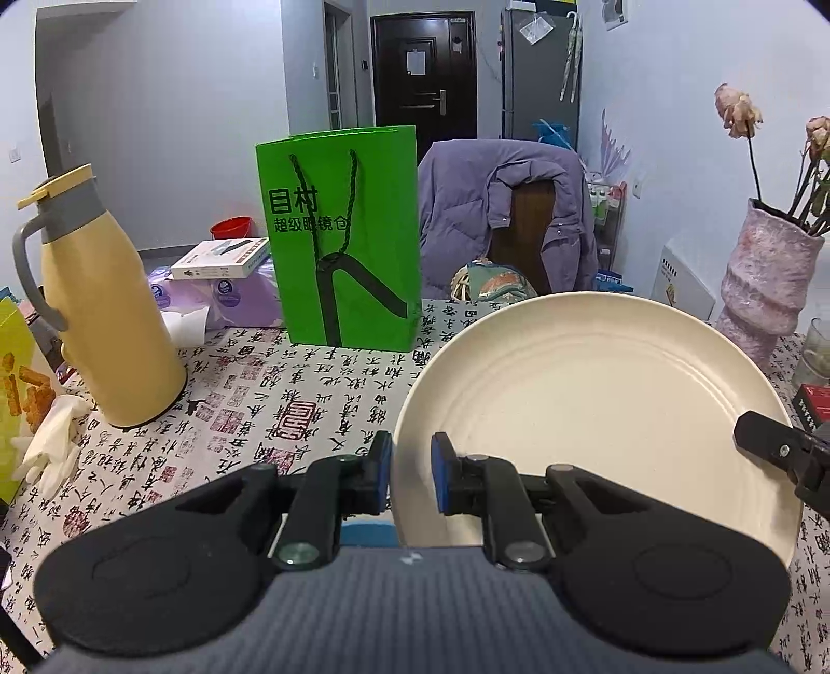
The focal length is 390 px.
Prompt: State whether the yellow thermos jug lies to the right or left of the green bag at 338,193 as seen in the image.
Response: left

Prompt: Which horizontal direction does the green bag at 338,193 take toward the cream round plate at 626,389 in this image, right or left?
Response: right

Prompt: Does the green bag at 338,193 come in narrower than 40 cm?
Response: Yes

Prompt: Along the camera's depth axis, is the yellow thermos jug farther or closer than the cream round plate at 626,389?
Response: farther

